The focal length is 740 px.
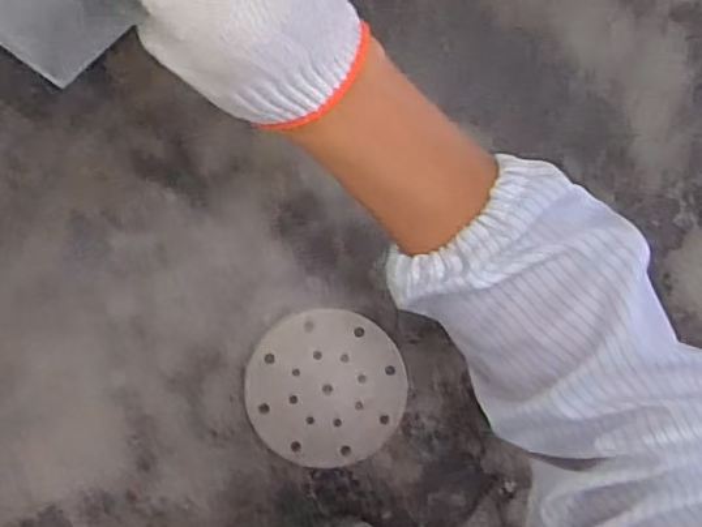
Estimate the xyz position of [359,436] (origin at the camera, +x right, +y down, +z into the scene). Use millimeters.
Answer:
(8, 159, 680)

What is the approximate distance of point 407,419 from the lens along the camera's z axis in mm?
686

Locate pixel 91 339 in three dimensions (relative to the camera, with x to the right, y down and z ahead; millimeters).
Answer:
(-228, 67, 652)

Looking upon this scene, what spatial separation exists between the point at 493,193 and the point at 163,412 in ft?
1.42

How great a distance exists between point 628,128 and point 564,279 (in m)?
0.41

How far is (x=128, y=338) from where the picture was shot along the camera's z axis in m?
0.65

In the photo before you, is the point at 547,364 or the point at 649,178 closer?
the point at 547,364

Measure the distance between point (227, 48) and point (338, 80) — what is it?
0.07 m

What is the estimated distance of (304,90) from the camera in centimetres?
31.0

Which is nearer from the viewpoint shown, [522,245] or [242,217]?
[522,245]

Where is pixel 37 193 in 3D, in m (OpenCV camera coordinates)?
(-0.270, -0.060, 0.638)

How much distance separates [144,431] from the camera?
0.67m

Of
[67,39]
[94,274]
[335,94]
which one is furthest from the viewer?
[94,274]

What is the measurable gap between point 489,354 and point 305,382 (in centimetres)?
33.5

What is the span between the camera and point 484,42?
669 mm

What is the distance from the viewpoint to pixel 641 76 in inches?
26.77

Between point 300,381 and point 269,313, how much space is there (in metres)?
0.07

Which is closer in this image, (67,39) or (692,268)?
(67,39)

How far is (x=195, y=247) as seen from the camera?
25.80 inches

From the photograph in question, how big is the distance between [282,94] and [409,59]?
0.38 meters

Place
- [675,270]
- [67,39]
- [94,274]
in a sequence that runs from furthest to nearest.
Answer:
[675,270], [94,274], [67,39]

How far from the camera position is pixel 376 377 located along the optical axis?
0.68 metres

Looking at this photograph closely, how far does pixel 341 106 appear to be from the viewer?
0.33 m
